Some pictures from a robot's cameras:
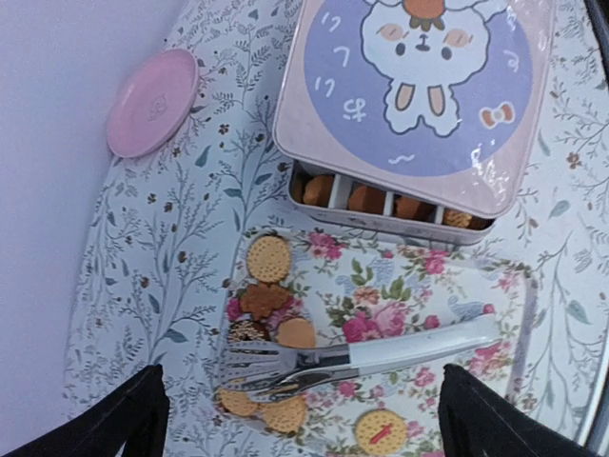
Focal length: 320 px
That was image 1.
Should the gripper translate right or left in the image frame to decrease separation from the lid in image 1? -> Right.
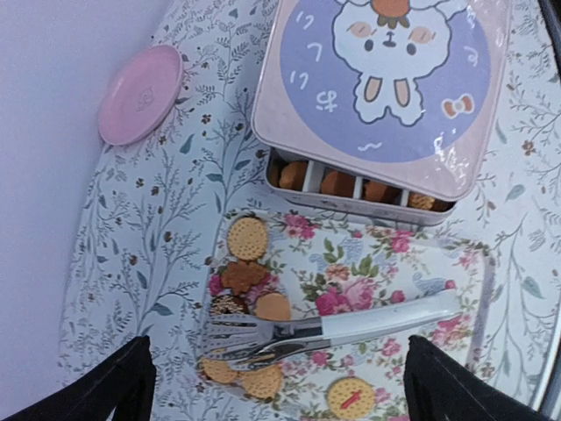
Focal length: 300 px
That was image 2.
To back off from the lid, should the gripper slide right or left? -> Left.
